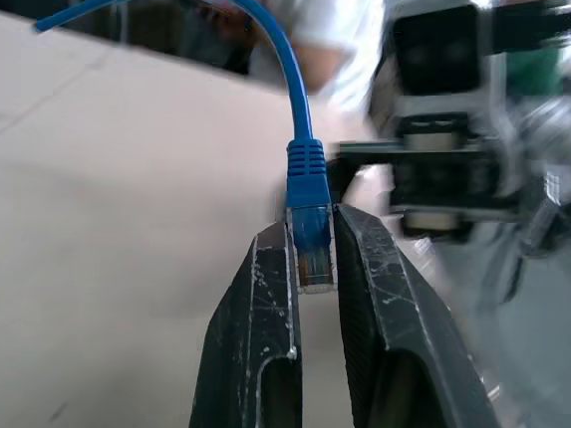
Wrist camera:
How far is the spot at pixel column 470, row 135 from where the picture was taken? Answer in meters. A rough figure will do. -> Approximately 0.17 m.
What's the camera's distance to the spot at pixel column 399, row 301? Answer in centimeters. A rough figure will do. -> Approximately 6 cm.
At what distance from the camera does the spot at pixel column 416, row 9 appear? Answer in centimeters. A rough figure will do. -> Approximately 16 cm.
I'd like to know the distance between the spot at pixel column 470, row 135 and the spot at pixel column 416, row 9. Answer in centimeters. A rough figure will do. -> Approximately 6 cm.
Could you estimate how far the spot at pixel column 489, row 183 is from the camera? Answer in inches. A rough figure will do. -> Approximately 7 in.
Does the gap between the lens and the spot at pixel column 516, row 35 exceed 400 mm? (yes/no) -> No.
